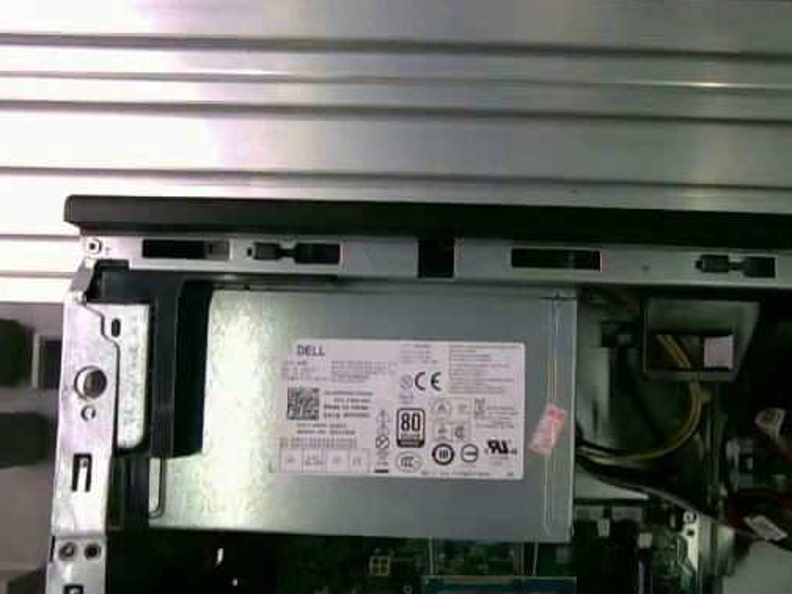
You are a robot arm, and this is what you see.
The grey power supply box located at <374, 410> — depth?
196 millimeters
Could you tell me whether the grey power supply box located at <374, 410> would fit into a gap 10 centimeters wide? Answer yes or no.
yes
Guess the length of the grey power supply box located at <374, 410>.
114 millimeters
